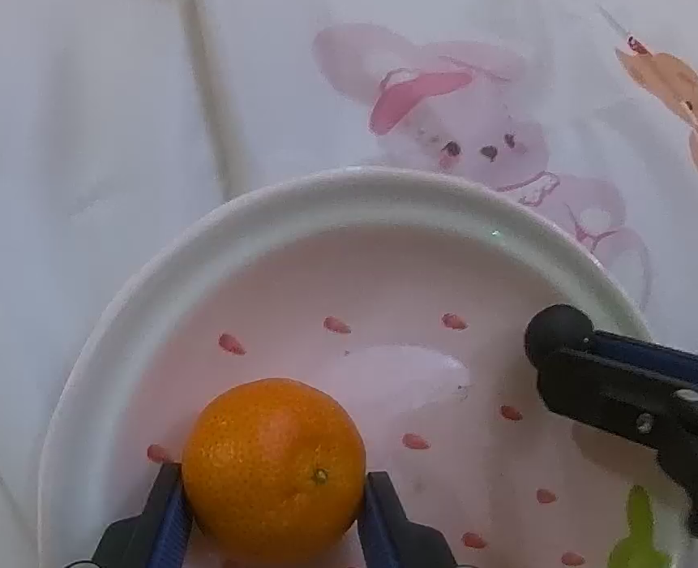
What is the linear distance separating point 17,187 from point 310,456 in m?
0.12

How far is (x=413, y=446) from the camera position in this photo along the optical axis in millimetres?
143

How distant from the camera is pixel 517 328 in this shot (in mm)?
162

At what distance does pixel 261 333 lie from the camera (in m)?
0.14

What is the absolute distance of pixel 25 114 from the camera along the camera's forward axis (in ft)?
0.48

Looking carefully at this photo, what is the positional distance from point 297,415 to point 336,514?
0.02m

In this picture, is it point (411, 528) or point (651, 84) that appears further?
point (651, 84)

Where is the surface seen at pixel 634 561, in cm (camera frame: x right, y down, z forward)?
(10.2, 8.7, 13.1)

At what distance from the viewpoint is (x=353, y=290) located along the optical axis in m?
0.15

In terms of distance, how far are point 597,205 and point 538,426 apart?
94 mm

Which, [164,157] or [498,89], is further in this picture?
[498,89]

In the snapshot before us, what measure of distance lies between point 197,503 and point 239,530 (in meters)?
0.01

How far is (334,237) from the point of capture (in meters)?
0.15

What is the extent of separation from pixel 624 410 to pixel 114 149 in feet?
0.56

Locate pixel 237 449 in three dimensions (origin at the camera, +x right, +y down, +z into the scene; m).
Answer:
(-0.023, 0.034, 0.098)

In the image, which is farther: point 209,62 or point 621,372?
point 209,62

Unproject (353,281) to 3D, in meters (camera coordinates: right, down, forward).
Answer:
(0.001, -0.001, 0.151)

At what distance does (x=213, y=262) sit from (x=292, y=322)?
3.0cm

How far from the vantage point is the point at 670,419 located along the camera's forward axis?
0.10 metres

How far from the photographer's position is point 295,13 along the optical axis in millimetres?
198

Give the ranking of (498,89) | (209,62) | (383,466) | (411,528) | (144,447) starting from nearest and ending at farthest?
(411,528) → (144,447) → (383,466) → (209,62) → (498,89)

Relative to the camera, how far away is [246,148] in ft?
0.51

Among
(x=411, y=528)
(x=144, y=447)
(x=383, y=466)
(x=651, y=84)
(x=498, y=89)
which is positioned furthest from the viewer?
(x=651, y=84)
